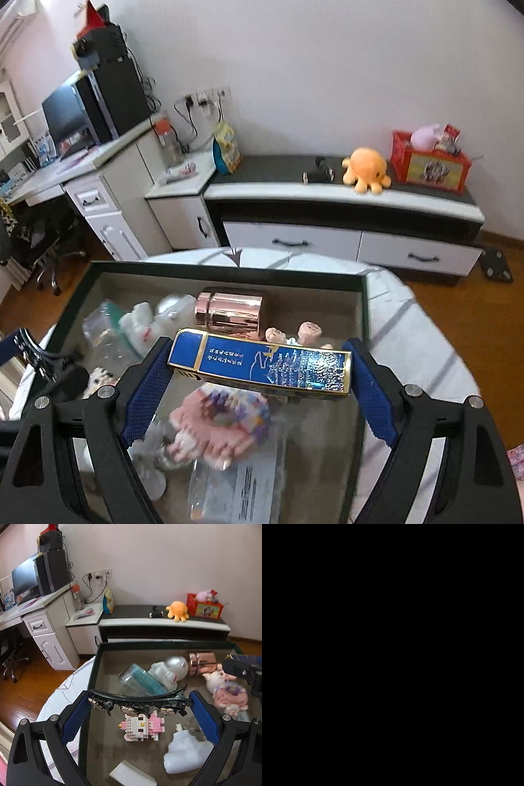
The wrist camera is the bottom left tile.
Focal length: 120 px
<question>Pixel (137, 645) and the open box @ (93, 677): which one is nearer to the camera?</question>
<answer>The open box @ (93, 677).</answer>
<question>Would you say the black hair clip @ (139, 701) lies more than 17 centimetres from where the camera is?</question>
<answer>Nope.</answer>
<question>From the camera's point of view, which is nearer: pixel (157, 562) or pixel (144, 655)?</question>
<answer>Pixel (144, 655).</answer>
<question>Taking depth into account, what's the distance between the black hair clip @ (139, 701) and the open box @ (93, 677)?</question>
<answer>9.4 centimetres.</answer>
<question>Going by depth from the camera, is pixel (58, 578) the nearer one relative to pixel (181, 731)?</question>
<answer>Nope.</answer>
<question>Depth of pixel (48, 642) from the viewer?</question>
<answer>86.3 centimetres.</answer>
